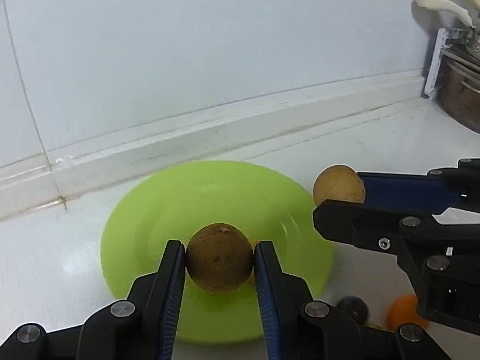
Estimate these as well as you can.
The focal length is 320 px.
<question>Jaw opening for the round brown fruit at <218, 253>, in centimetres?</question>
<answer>2.4 cm</answer>
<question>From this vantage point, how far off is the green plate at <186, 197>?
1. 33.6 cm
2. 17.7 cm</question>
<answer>1.</answer>
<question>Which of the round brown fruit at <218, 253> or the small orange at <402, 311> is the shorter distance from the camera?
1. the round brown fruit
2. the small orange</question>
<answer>1.</answer>
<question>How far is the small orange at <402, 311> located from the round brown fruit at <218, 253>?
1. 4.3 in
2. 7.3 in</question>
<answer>2.</answer>
